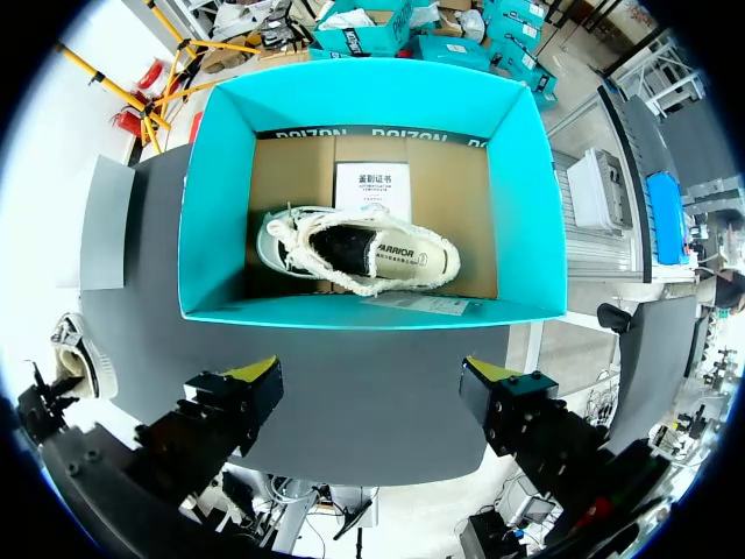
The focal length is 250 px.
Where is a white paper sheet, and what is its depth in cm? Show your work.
Location: (373, 182)
Endpoints: (334, 192), (410, 192)
Size in the image = 410 - 334 = 76 px
Real size: about 11.2 cm
Depth = focal length * real size / size in the image = 250 * 11.2 / 76 = 36.8 cm
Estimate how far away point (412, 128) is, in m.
0.313
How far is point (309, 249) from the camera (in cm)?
26.0
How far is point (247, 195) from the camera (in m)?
0.331
